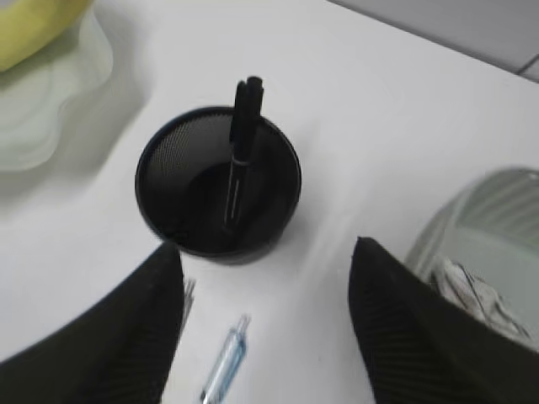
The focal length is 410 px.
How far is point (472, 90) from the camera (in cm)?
32.0
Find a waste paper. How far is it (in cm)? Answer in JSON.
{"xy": [472, 289], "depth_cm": 26.4}
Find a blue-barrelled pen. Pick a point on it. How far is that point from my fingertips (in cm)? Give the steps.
Where the fingertips would meet: at (267, 273), depth ≈ 12.1 cm
Blue-barrelled pen: at (226, 358), depth ≈ 27.9 cm
Ahead = object depth - fingertip depth = 27.9 - 12.1 = 15.8 cm
Right of the fingertips ≈ -2.9 cm
Down from the fingertips ≈ 9.0 cm
Distance = √(ahead² + right² + down²) = √(15.8² + (-2.9)² + 9.0²) = 18.4 cm
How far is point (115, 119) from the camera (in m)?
0.309
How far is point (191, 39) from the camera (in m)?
0.324
